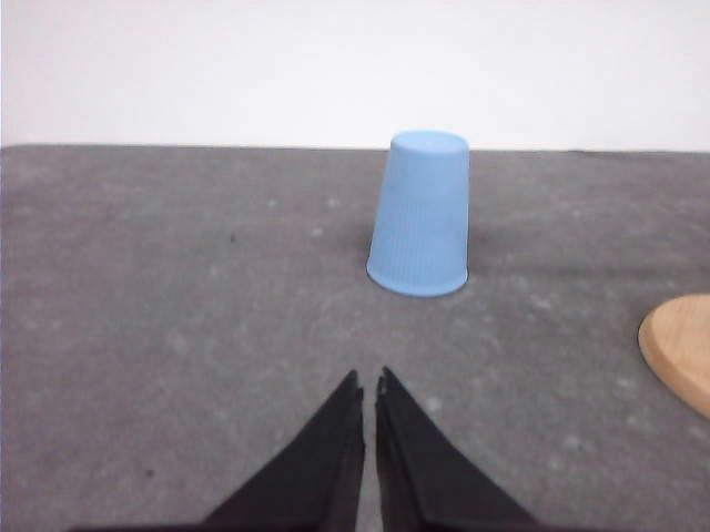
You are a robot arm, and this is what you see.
Assess if the worktop at x=166, y=331 is at a larger distance from the camera than the surface at x=682, y=91. Write 1 for yes and 0 for no.

0

In this photo, does the surface at x=535, y=317 lie less than 20 centimetres from the point the shot was taken from? Write 1 for yes and 0 for no.

0

Taking depth into account, what's the distance between the surface at x=682, y=91 and the worktop at x=166, y=331? Reply in plain English.

The Euclidean distance from the surface at x=682, y=91 to the worktop at x=166, y=331 measures 74.7 centimetres.

i need the depth for the surface at x=389, y=224
Reply in plain English.

Measured from the camera, the surface at x=389, y=224 is 38.4 centimetres away.

At what distance from the camera does the surface at x=52, y=104 appear? Reply in plain English.

As far as I can tell, the surface at x=52, y=104 is 66.1 centimetres from the camera.

